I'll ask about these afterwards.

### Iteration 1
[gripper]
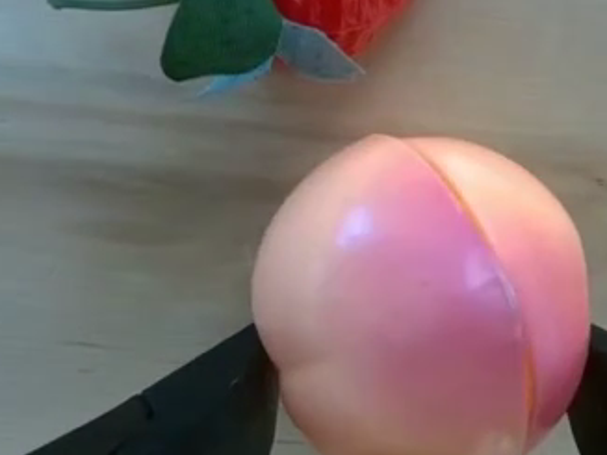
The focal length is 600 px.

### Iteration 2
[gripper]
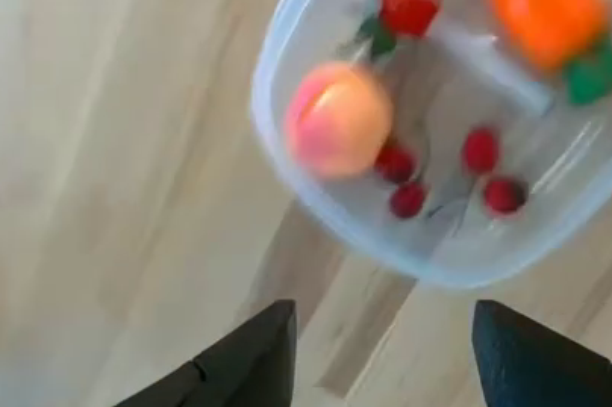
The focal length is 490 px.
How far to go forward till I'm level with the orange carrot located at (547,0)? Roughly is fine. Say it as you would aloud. Five inches.
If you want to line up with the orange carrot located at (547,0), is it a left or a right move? Right.
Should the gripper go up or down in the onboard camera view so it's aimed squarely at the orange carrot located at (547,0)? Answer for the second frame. Up.
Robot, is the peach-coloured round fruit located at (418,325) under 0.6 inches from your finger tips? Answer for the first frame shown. No.
